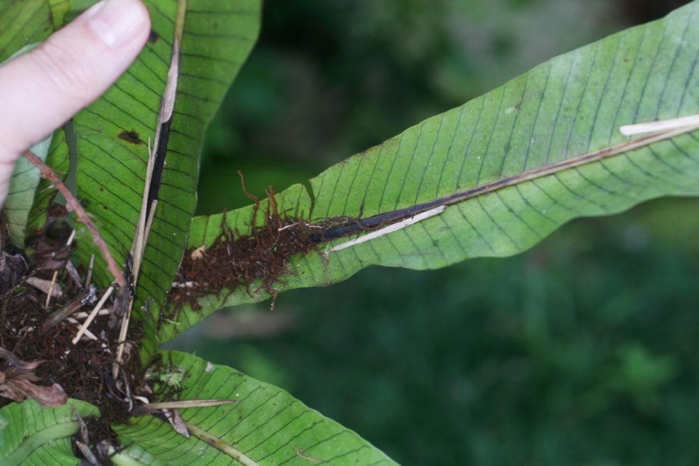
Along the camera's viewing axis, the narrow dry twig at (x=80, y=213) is 26 cm out.
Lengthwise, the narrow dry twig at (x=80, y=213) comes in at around 5 cm.
